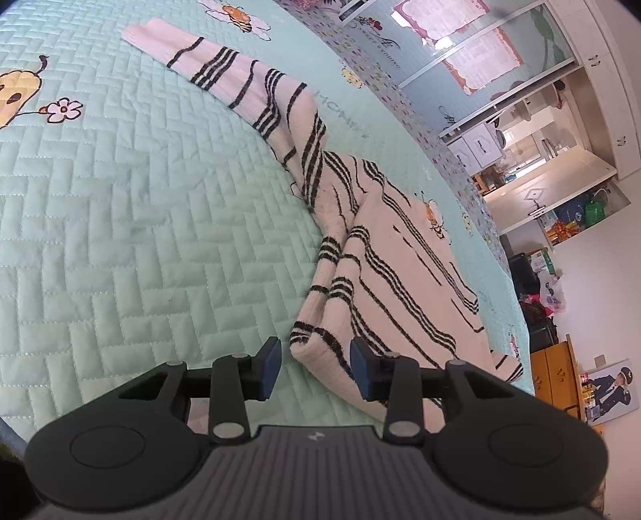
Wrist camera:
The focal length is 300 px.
the spot at pixel 361,33 depth (from camera) = 171.5 centimetres
straight-line distance the spot at pixel 232,237 to the spot at pixel 426,77 = 241.9 centimetres
viewer distance to the spot at pixel 426,77 = 186.7 centimetres
the spot at pixel 296,331 observed depth = 21.1 centimetres
the spot at pixel 479,100 vs the spot at pixel 87,116 nearer camera = The spot at pixel 87,116
the spot at pixel 232,237 range from camera = 21.5 centimetres
